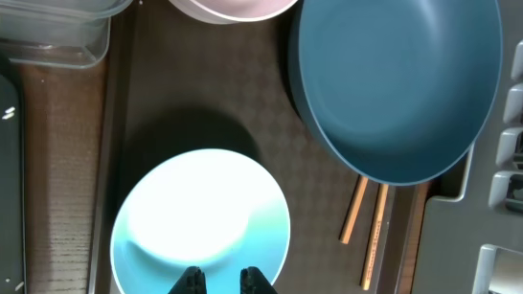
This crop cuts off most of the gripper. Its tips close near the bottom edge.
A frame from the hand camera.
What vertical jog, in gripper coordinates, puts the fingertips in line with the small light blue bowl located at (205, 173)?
2.9 centimeters down
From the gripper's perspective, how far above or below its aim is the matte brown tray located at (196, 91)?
2.5 centimeters up
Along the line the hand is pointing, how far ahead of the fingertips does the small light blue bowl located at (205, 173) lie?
13.4 centimeters
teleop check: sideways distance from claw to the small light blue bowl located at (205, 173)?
1.0 centimeters to the left
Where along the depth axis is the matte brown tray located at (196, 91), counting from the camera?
23.1 centimeters
